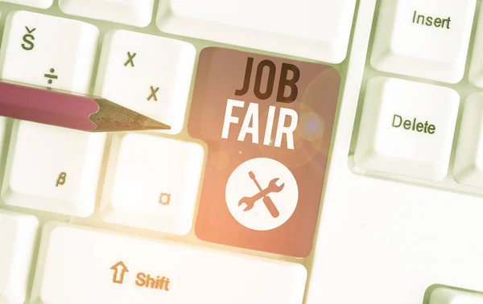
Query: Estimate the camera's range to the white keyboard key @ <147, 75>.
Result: 13.6 centimetres
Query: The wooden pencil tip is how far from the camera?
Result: 13.3 centimetres
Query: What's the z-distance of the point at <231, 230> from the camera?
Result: 13.9 centimetres
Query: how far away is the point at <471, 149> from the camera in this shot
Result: 13.6 centimetres
